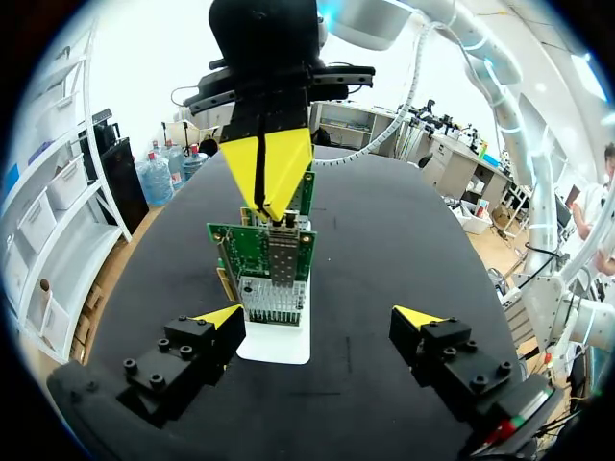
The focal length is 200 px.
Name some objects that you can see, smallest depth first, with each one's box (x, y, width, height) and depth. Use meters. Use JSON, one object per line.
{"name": "green circuit board", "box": [208, 224, 108, 57], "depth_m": 0.119}
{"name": "green circuit board", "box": [288, 166, 28, 50], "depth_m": 0.183}
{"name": "blue water bottle", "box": [143, 152, 30, 54], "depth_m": 1.284}
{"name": "blue water bottle", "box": [184, 144, 25, 38], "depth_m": 1.291}
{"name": "white desk", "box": [422, 133, 88, 78], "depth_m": 1.529}
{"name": "white storage bin", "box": [461, 201, 32, 33], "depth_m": 1.672}
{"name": "white desk", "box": [310, 102, 90, 56], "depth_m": 2.434}

